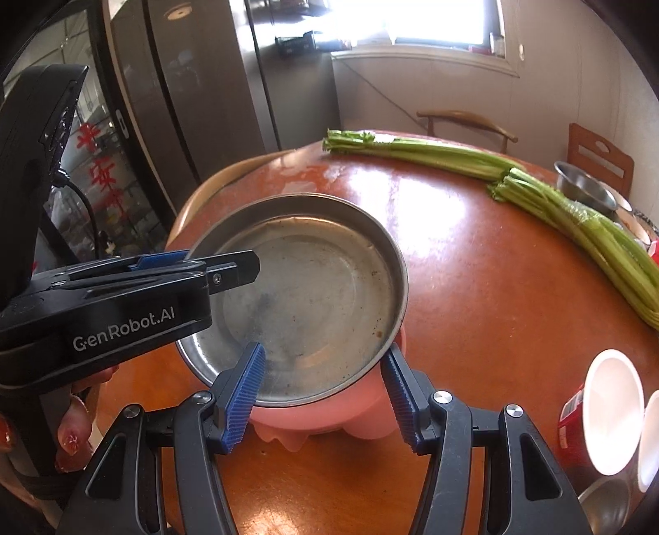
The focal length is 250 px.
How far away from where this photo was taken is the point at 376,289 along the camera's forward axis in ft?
0.469

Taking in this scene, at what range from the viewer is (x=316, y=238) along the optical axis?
16.8 centimetres

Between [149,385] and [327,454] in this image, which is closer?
[327,454]

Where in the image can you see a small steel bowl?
(606, 506)

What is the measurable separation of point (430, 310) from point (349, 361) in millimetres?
134

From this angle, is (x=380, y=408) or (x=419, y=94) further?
(x=419, y=94)

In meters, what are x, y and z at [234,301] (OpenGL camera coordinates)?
(-0.055, -0.012, -0.150)

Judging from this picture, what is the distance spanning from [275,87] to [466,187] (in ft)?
2.447

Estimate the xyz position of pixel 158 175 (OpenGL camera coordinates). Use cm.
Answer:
(-100.2, 64.1, -119.1)

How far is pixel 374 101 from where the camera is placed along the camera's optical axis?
1029 mm

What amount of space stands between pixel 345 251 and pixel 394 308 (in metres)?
0.051

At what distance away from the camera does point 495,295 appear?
0.727 ft

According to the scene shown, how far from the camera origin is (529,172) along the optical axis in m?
0.401

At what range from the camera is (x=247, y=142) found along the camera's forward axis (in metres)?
0.777

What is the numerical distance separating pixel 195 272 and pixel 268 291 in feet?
0.253

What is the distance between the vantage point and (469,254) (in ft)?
0.862

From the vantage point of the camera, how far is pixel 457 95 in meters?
0.823
